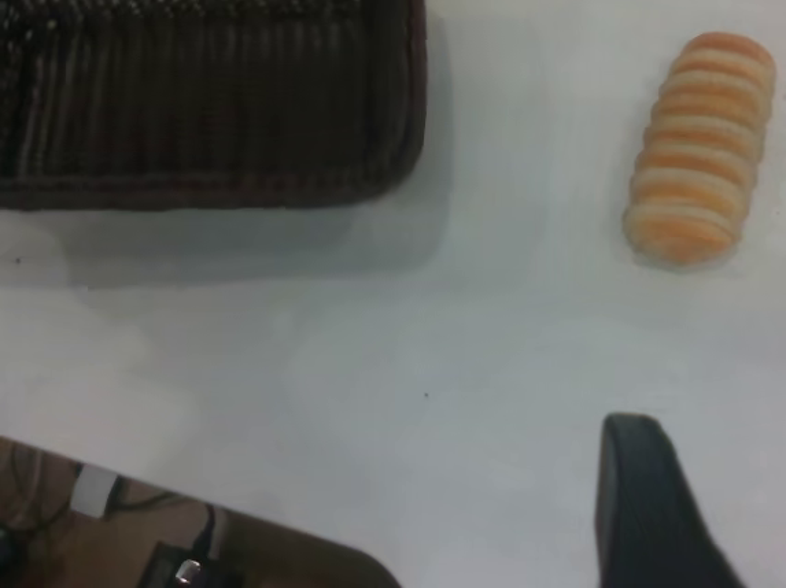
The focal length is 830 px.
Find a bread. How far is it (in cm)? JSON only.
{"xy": [700, 145], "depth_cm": 45.5}
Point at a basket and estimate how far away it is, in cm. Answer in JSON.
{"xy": [206, 93], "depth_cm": 53.7}
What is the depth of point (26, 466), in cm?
128.5
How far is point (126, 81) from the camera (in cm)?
54.1
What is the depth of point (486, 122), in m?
0.523
